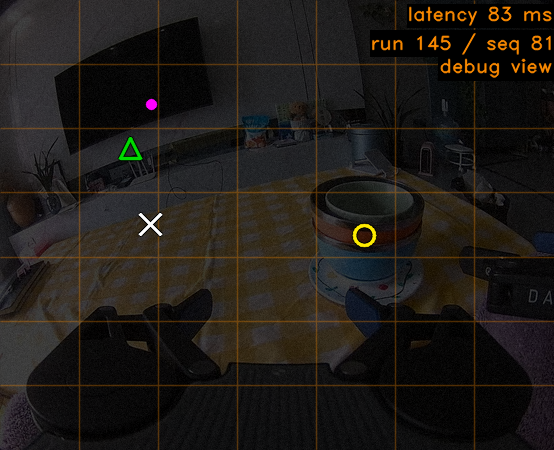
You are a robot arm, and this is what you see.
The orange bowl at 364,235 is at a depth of 22 cm.
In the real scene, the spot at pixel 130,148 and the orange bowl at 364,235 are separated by 190 cm, point to point.
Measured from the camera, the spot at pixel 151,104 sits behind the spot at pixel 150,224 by 85 cm.
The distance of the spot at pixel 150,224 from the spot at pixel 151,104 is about 130 cm.
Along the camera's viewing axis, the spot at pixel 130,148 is 160 cm out.
